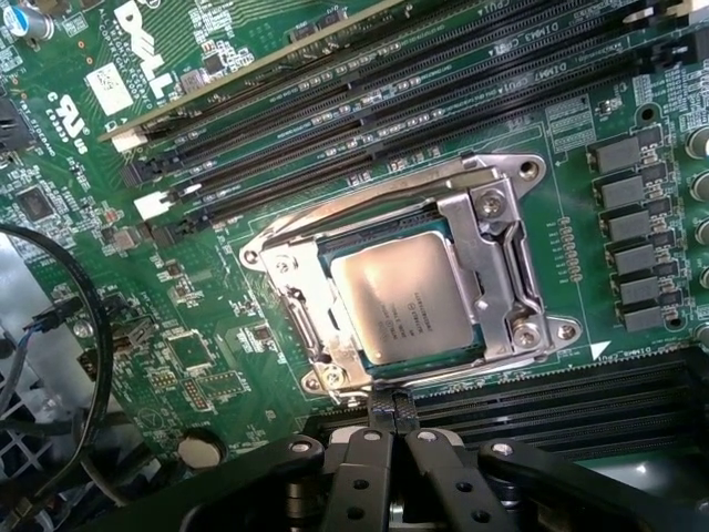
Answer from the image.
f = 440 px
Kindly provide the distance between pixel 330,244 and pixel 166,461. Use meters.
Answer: Roughly 0.147 meters in a straight line.
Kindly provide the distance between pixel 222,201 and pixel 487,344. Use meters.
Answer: Roughly 0.099 meters in a straight line.
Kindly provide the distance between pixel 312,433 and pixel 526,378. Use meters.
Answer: Roughly 0.083 meters in a straight line.
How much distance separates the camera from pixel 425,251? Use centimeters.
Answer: About 13.3 centimeters.
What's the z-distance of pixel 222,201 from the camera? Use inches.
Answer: 5.7 inches.
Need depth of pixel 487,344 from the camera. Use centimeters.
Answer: 14.2 centimeters or so.
